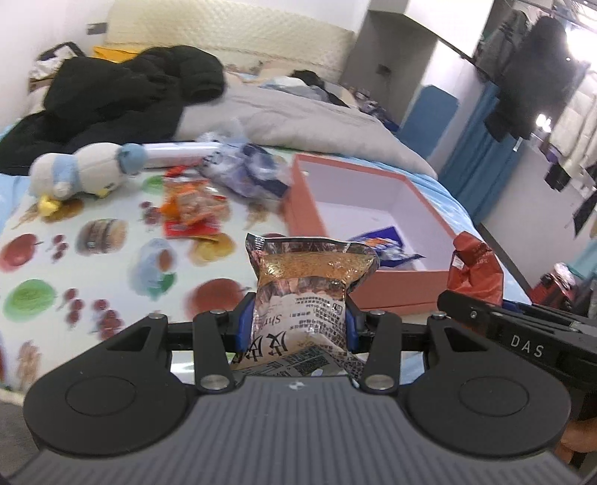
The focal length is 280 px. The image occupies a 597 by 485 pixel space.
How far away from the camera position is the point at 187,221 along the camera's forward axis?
45.5cm

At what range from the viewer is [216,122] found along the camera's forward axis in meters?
0.733

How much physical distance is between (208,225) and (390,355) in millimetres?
481

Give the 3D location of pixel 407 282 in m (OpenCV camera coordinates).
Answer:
(0.163, 0.072, 0.392)

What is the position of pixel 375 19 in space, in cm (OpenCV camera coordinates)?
(60.1, -166.3, 163.0)

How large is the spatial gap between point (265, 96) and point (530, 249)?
2.248m

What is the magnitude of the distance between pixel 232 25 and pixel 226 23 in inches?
1.68

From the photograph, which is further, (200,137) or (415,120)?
(415,120)

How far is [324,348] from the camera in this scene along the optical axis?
0.109 m

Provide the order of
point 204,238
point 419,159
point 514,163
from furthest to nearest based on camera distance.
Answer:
point 514,163 > point 419,159 > point 204,238

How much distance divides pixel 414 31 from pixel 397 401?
2.352 meters

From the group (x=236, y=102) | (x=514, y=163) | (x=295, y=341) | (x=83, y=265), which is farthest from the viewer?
(x=514, y=163)

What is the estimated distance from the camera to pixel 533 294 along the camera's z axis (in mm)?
1229

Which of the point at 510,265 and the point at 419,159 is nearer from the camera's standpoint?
the point at 419,159

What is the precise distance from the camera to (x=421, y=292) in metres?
0.425

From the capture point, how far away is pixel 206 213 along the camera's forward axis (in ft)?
1.608

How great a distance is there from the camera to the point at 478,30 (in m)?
1.362

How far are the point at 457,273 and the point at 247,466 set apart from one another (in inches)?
7.90

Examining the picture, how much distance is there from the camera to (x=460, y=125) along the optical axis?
80.49 inches

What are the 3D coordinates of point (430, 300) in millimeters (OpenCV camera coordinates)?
(237, 118, 453)

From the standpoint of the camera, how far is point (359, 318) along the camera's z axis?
0.366 feet

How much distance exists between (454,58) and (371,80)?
0.746 metres

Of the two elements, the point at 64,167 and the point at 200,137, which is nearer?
the point at 64,167
